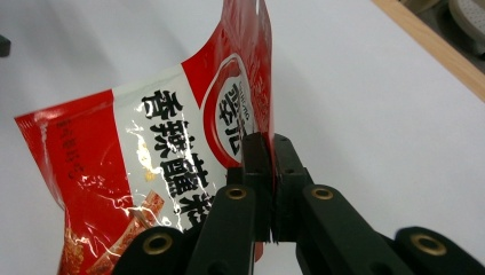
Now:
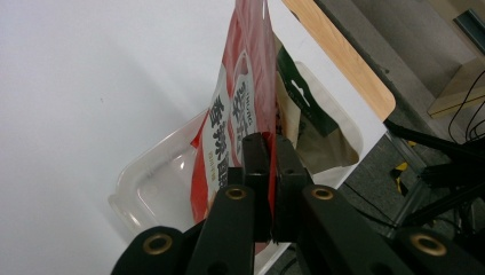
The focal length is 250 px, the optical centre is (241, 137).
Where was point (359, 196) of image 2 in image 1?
out of view
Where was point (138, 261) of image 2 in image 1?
on the gripper
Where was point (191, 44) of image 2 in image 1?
[402, 203]
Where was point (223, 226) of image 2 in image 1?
on the gripper
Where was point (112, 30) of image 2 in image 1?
hidden
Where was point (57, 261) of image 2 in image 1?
out of view
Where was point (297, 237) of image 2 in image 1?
on the gripper
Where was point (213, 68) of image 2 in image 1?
hidden
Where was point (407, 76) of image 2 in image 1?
out of view
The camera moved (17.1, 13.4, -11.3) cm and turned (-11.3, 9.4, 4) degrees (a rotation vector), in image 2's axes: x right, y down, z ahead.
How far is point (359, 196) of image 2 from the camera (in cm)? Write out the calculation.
Match in image 1: out of view, so can't triangulate
Depth by eye: about 111.0 cm
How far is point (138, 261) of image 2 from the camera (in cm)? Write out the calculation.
Match in image 1: it moves with the camera, so can't triangulate
Depth by eye: about 5.1 cm
